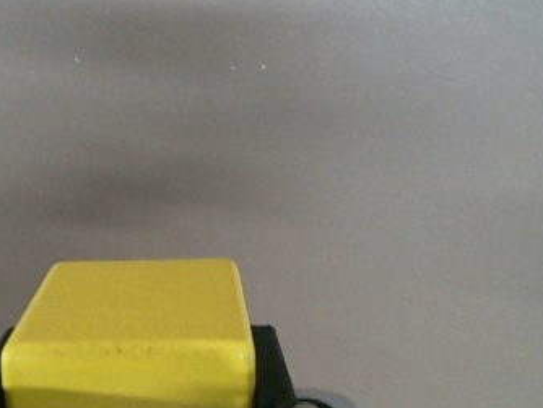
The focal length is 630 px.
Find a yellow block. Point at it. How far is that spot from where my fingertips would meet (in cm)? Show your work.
Where the fingertips would meet: at (139, 356), depth: about 16.4 cm
Yellow block: at (129, 353), depth: about 11.8 cm
Forward = object depth - fingertip depth = 11.8 - 16.4 = -4.6 cm
Right of the fingertips: about 0.1 cm
Down from the fingertips: about -1.7 cm
Distance = sqrt(forward^2 + right^2 + down^2) = sqrt((-4.6)^2 + 0.1^2 + (-1.7)^2) = 4.9 cm
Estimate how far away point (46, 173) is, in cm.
37.4
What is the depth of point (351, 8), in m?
0.325
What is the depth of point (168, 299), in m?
0.137
